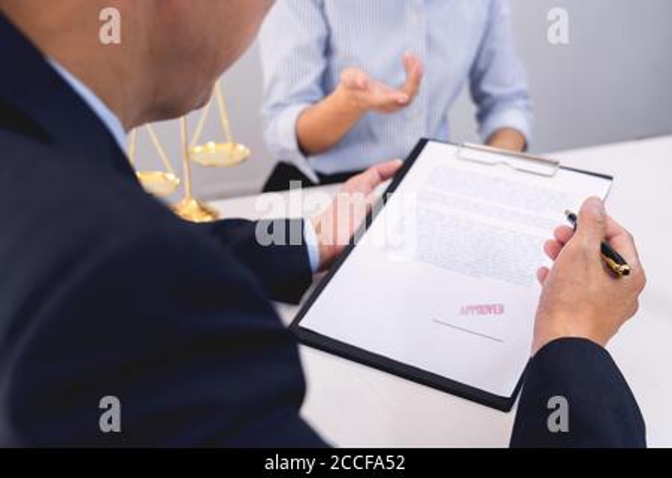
### Looking at this picture, how long is the metal clipboard clip @ 509,160? Give it in cm. A rough figure will do. Tell me briefly.
Estimated 12 cm.

### Does the white document page @ 453,268 measure less than 55 cm from side to side?
Yes.

### Tell me how far into the scene the clipboard @ 400,366 sits, measured from the camera. Give it in cm. A rough figure will do. Tell me briefly.
Around 111 cm.

### For a two-finger grasp, how wide is the clipboard @ 400,366? Give it in cm. A rough figure will do. Tell me briefly.
22 cm, roughly.

